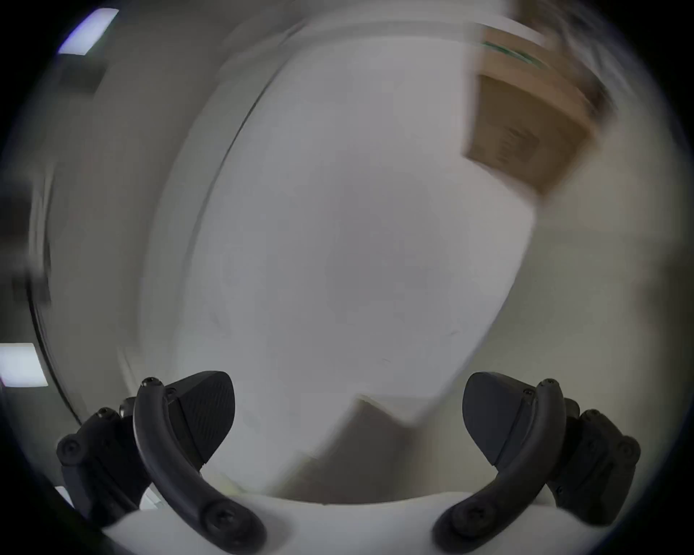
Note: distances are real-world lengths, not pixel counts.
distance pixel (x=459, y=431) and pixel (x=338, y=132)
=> 1804 mm
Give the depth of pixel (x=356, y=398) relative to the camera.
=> 1177 mm
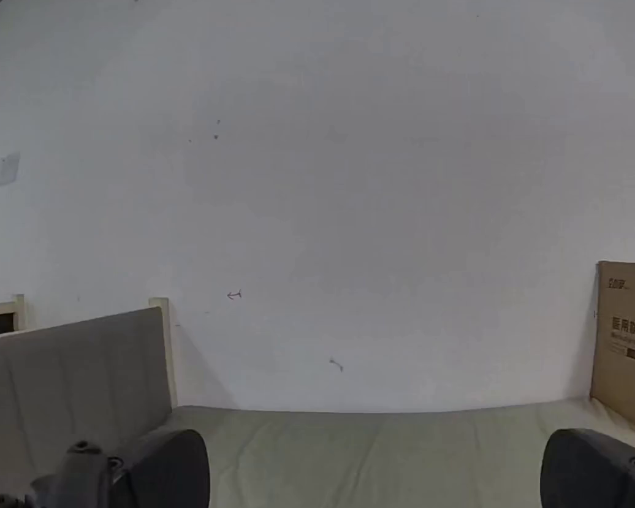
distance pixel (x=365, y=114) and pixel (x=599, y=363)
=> 1211 mm
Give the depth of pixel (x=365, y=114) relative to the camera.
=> 1108 mm
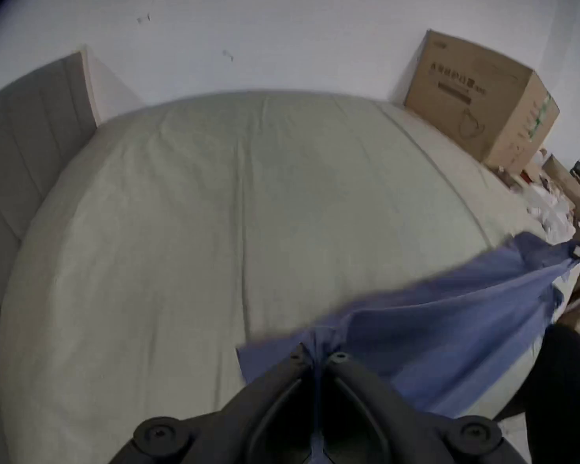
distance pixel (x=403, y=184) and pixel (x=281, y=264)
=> 324 mm
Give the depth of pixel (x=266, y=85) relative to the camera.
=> 852 mm
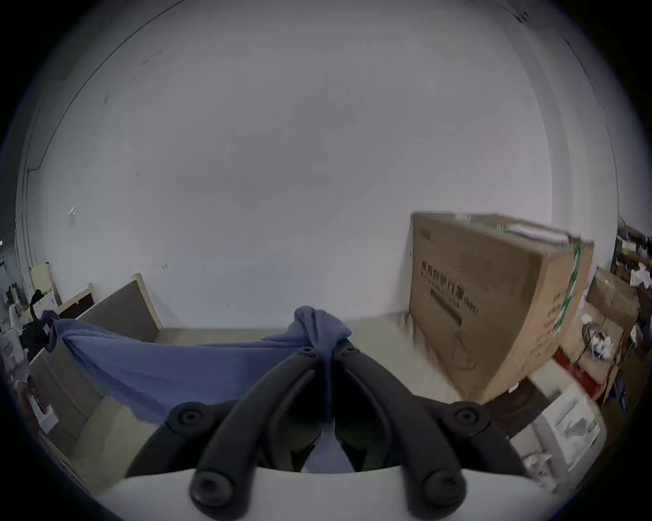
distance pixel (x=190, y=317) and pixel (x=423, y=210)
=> 1351 mm
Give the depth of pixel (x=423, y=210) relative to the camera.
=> 774 mm
